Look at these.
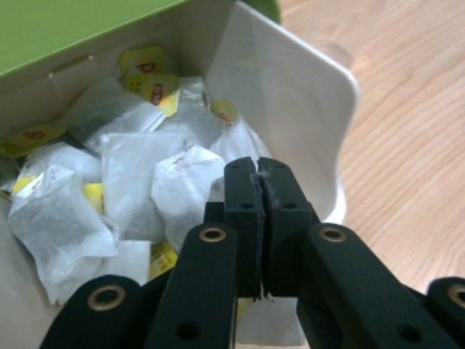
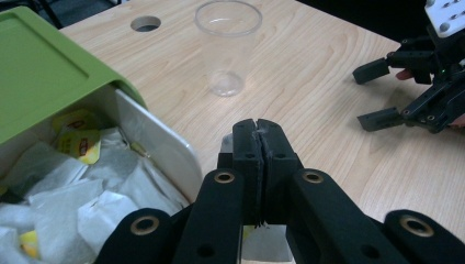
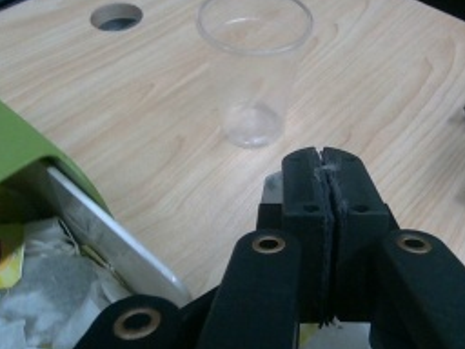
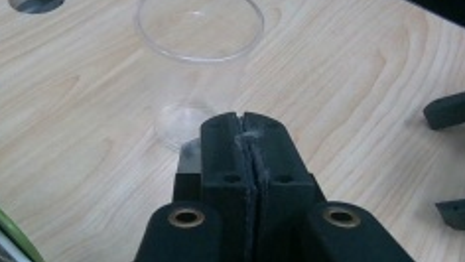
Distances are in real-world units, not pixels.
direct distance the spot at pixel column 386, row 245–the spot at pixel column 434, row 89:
13 inches
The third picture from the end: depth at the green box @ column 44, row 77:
5 inches
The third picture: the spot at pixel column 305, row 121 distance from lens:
12 inches
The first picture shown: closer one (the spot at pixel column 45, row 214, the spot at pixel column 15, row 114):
the spot at pixel column 45, row 214
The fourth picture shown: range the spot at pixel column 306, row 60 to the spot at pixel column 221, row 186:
12 inches
